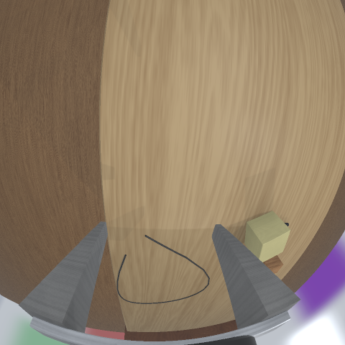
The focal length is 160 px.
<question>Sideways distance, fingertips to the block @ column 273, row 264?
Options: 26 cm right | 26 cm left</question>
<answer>26 cm right</answer>
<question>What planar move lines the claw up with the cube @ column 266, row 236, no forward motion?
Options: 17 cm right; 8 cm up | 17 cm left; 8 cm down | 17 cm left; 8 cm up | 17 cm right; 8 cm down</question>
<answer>17 cm right; 8 cm down</answer>
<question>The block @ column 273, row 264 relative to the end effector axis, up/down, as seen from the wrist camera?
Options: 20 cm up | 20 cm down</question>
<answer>20 cm down</answer>
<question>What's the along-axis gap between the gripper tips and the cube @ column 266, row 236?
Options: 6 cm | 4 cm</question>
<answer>6 cm</answer>
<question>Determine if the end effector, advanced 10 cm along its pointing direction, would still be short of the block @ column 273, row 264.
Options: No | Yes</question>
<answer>No</answer>
